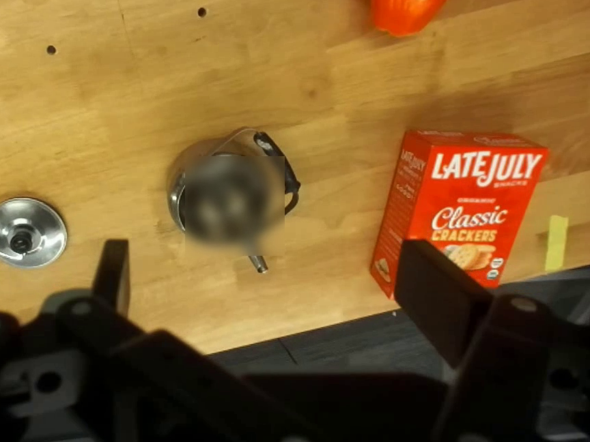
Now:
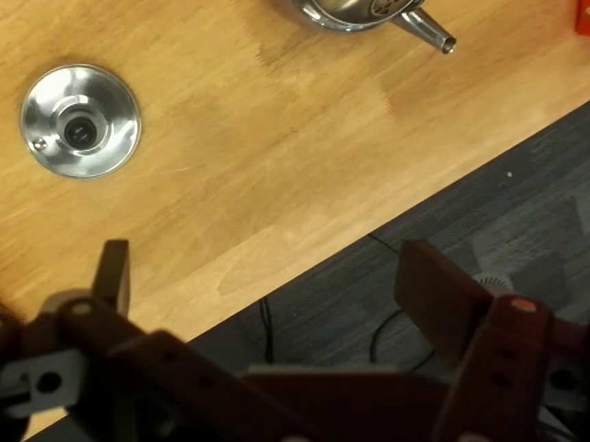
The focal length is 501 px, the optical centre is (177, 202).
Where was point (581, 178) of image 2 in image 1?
hidden
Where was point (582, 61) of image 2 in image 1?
[372, 290]
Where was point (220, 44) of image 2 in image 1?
[132, 213]
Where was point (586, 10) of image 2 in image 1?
[375, 262]
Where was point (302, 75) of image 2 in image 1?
[182, 245]
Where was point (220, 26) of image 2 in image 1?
[135, 202]
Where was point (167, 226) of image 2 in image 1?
hidden
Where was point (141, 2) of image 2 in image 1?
[87, 175]
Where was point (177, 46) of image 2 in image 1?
[104, 206]
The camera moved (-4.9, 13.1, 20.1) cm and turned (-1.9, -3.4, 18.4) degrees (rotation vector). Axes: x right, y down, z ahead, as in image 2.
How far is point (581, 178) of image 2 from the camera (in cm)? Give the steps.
Same point in image 1: hidden, so can't triangulate
Depth by eye ≈ 144.1 cm
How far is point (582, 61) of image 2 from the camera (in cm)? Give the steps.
Same point in image 1: (372, 290)
Lens distortion: small
With the camera's turn undone = (372, 290) rotated by (1.9, 3.4, -18.4) degrees = (422, 203)
Shift in x = 422 − 582 = -160 px
Pixels from centre = 422 − 177 = 245 px
Depth = (focal length × move right − pixels from centre × move ahead) / shift = (501 × (-4.9) − 245 × 20.1) / (-160) = (-2454.9 − 4924.5) / (-160) = -7379.4 / (-160) = 46.1 cm
